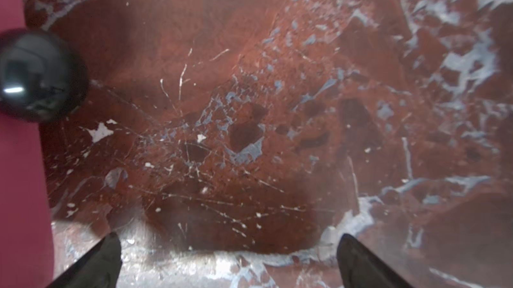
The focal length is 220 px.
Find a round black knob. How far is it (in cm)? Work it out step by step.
Position in the image: (29, 73)
Opposite edges: (25, 120), (36, 31)
Apparent span = √((36 − 25)² + (120 − 31)²) = 90 px
True span ≈ 2.8 cm
Distance from the camera = focal length × true span / apparent span = 220 × 2.8 / 90 = 6.8 cm
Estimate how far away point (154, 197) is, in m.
0.11
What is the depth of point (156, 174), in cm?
11.1
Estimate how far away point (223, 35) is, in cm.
11.0
